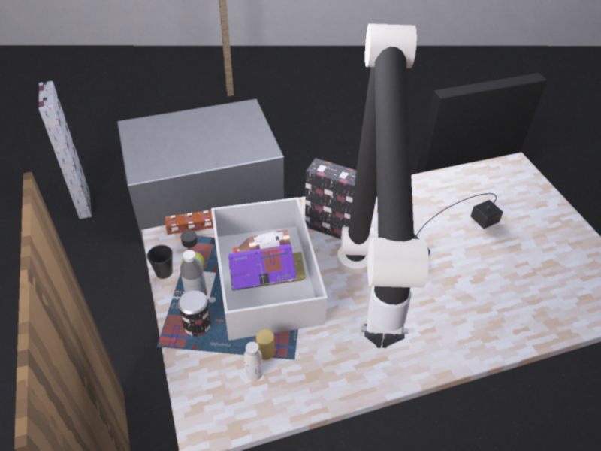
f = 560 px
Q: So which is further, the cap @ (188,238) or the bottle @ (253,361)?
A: cap
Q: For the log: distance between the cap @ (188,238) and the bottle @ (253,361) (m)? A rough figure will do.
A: 0.5
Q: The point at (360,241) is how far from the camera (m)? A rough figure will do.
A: 1.6
